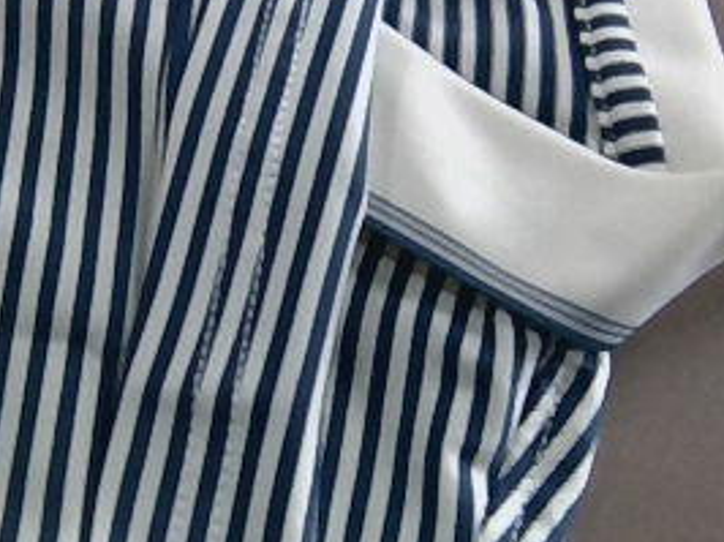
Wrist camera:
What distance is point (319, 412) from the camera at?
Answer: Its depth is about 20.1 centimetres.
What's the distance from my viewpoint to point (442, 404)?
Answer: Around 21.3 centimetres.
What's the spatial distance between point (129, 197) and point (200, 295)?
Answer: Roughly 2.7 centimetres.
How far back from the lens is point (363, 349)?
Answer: Looks like 21.9 centimetres.
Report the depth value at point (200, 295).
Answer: The depth is 20.7 centimetres.
